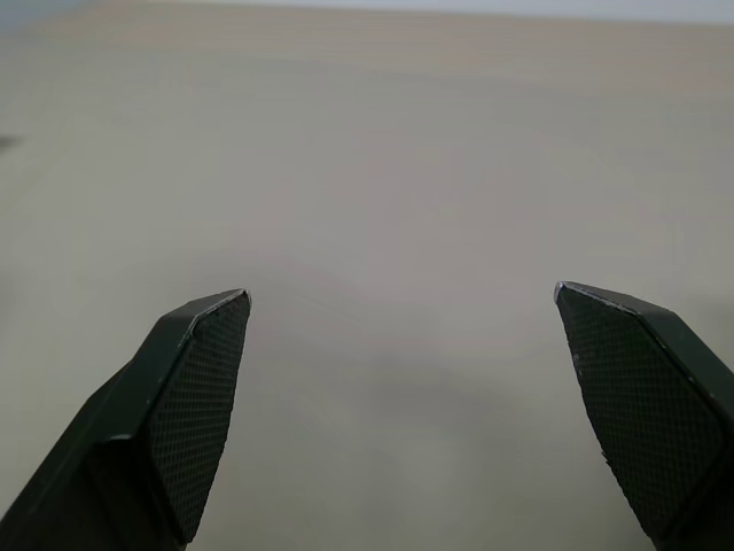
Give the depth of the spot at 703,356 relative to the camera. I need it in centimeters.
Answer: approximately 6.5 centimeters
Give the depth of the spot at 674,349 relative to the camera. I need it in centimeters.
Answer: approximately 6.6 centimeters
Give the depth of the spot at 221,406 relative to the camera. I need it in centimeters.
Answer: approximately 8.4 centimeters
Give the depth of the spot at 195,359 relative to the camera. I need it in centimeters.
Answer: approximately 7.1 centimeters
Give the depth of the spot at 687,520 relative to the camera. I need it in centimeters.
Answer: approximately 6.3 centimeters
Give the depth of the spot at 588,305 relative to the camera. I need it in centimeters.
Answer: approximately 8.7 centimeters
